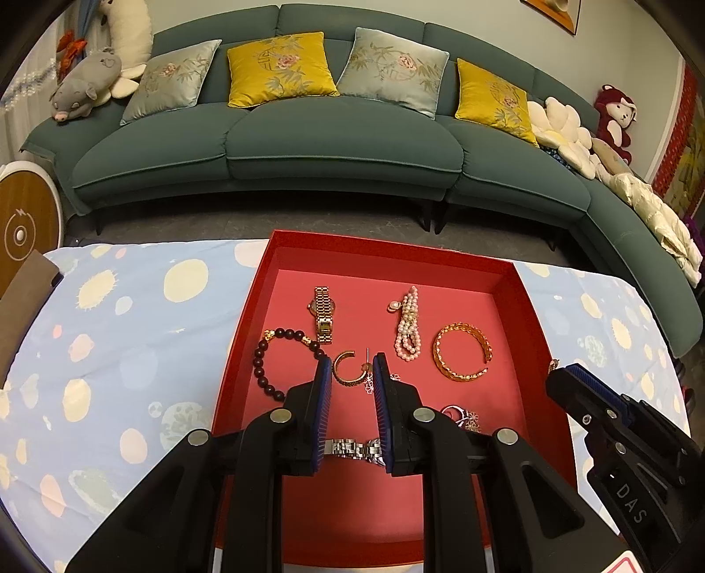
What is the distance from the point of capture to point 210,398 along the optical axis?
17.5 centimetres

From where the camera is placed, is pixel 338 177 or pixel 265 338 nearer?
pixel 265 338

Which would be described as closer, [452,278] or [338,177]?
[452,278]

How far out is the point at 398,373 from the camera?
21.1cm

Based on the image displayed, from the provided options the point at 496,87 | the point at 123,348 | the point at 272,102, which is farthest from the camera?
the point at 496,87

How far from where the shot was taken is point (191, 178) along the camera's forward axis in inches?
25.75

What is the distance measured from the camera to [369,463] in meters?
0.16

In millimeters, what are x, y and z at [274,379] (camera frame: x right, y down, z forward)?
(-60, 62, 193)

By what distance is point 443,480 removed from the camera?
2.06 inches

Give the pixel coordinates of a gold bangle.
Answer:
[462, 351]

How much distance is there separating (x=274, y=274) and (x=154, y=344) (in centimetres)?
13.1

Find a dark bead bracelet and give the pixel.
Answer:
(281, 363)

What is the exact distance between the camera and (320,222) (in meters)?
0.95

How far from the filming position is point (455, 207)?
924mm

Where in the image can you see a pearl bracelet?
(407, 324)

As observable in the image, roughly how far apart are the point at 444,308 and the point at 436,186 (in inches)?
25.97

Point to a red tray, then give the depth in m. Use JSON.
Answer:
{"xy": [387, 250], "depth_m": 0.242}

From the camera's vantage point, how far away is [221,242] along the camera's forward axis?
0.28 meters

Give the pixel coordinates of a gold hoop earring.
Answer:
(346, 369)

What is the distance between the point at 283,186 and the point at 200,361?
0.68 m

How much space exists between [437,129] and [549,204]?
19.65 inches

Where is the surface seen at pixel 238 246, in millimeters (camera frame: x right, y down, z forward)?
(-127, -54, 278)

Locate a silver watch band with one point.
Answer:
[353,448]
